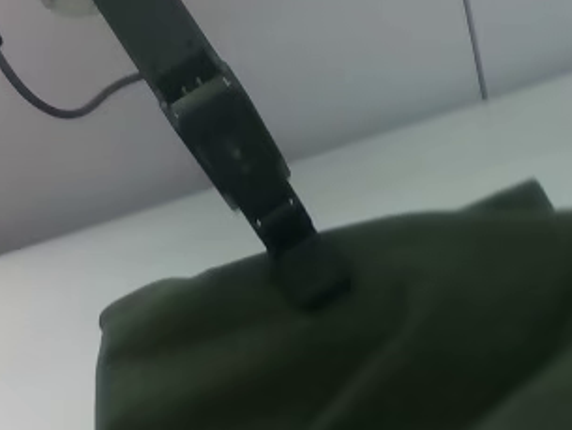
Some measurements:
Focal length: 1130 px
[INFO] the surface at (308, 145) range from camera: 0.793 m
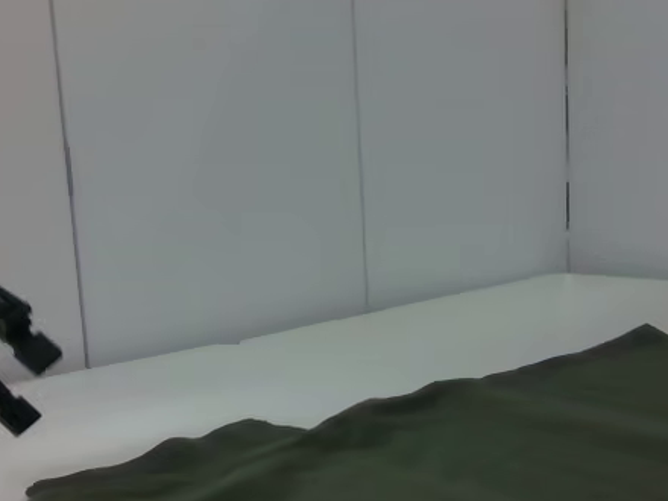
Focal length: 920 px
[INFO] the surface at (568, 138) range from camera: 1.381 m
